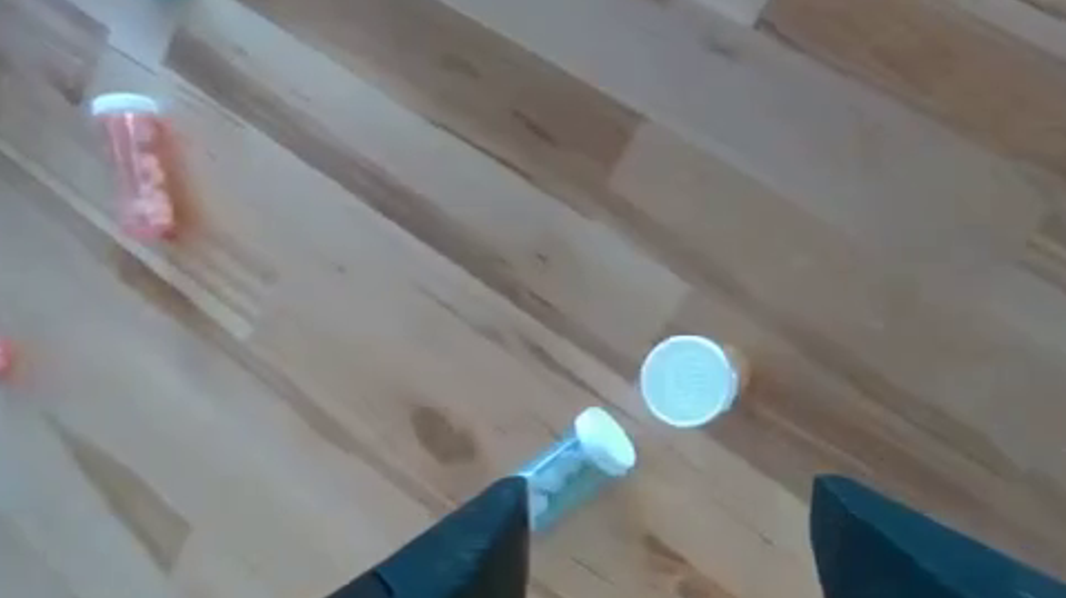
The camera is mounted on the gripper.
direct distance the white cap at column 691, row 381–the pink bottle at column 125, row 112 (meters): 0.307
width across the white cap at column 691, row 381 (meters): 0.027
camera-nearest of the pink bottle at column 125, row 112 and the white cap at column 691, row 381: white cap
